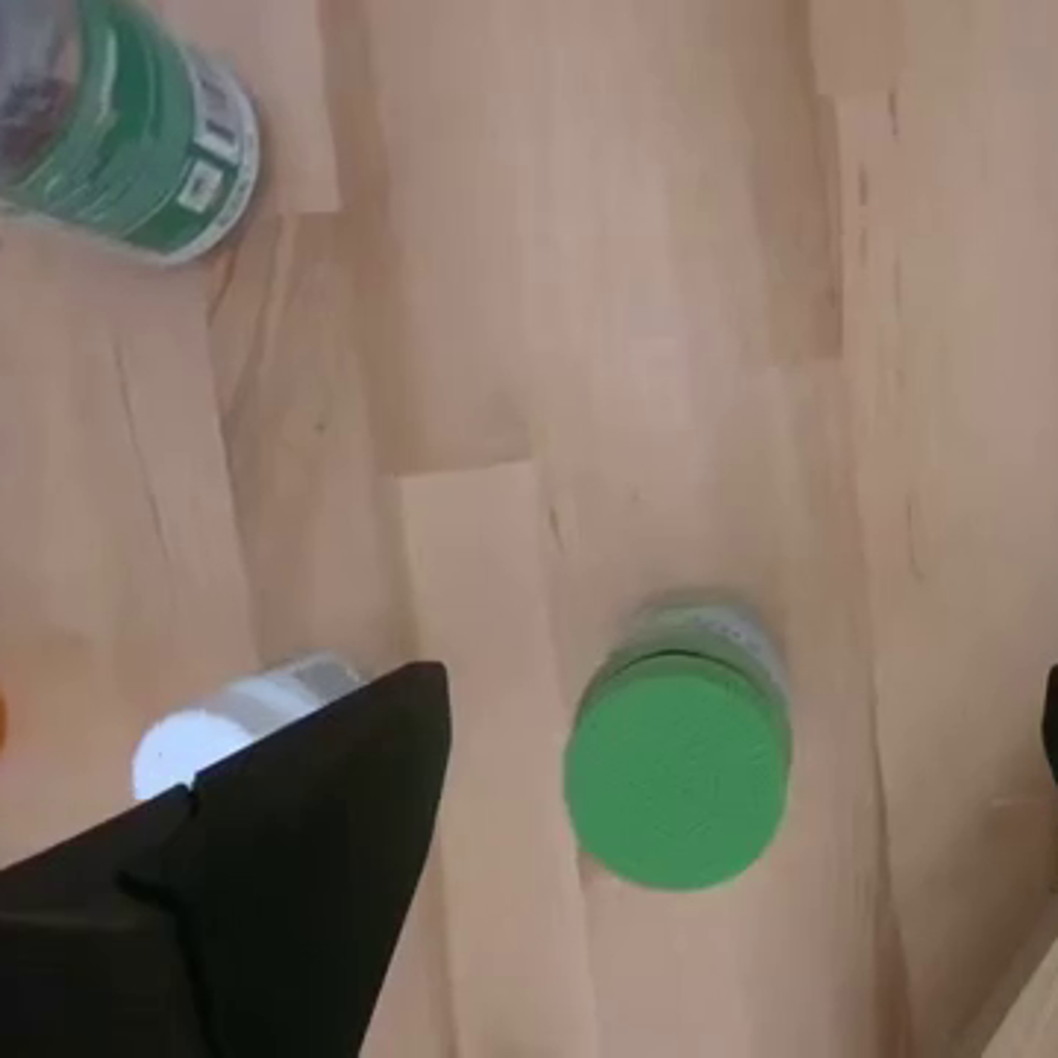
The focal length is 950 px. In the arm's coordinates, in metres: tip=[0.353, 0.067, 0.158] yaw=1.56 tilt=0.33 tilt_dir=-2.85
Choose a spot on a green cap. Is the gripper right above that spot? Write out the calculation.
Green cap: at (680, 739)
Spot straight below the gripper: (764, 573)
Gap right in the picture ≈ -0.016 m
Gap up in the picture ≈ -0.023 m
Picture right, in the arm's axes = (cos(yaw), sin(yaw)) = (cos(1.56), sin(1.56)) = (0.011, 1.000)
Picture up, in the arm's axes = (-sin(yaw), cos(yaw)) = (-1.000, 0.011)
Move = gap right × picture right + gap up × picture up = -0.016 × (0.011, 1.000) + (-0.023) × (-1.000, 0.011) = (0.023, -0.016) m
Target = tip + move = (0.353, 0.067) + (0.023, -0.016) = (0.376, 0.051) m
Distance to move = √(0.023² + (-0.016)²) = 0.028 m
Lined up (within 0.02 m)? 0.028 ≥ 0.02, so no
